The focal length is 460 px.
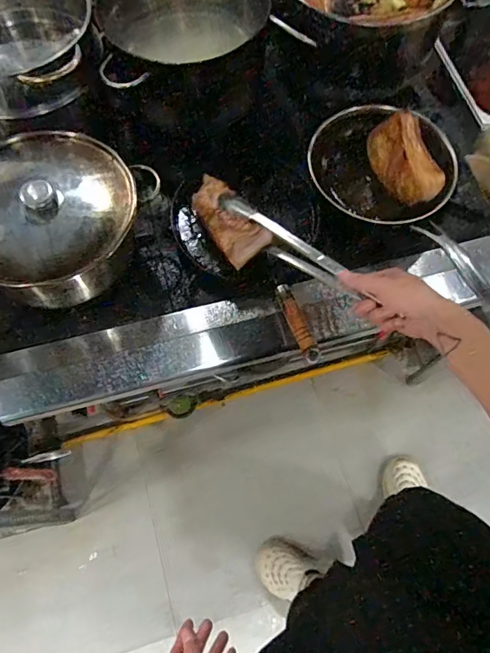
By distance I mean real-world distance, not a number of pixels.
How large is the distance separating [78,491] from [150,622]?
1.482 feet

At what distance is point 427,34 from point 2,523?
144.8cm

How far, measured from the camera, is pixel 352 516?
52.27 inches

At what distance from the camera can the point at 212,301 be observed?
0.764m

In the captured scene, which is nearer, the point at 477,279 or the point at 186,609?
the point at 477,279

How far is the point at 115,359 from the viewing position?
73.5cm

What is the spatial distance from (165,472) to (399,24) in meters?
1.332

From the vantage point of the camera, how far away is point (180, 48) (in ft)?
2.740

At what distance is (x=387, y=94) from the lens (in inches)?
32.64

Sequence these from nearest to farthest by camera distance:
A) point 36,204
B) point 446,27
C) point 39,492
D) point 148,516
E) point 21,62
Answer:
1. point 36,204
2. point 21,62
3. point 446,27
4. point 39,492
5. point 148,516

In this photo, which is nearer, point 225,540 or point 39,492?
point 39,492

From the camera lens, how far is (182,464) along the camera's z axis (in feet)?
4.986

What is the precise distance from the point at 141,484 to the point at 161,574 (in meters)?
0.276

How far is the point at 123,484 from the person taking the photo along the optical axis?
145.5 centimetres

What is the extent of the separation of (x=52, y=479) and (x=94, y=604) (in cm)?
40.8

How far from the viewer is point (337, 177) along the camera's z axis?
2.750 feet

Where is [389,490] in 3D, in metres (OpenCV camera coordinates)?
(0.416, 0.472, 1.320)

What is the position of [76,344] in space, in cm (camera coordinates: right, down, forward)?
(-26.7, 2.9, 73.0)

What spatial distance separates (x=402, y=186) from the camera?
2.492 feet

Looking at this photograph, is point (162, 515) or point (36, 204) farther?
point (162, 515)

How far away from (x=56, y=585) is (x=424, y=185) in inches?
57.19

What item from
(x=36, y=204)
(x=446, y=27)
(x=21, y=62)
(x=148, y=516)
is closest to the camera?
(x=36, y=204)

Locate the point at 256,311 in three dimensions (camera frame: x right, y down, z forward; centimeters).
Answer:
(1.9, -2.4, 75.7)
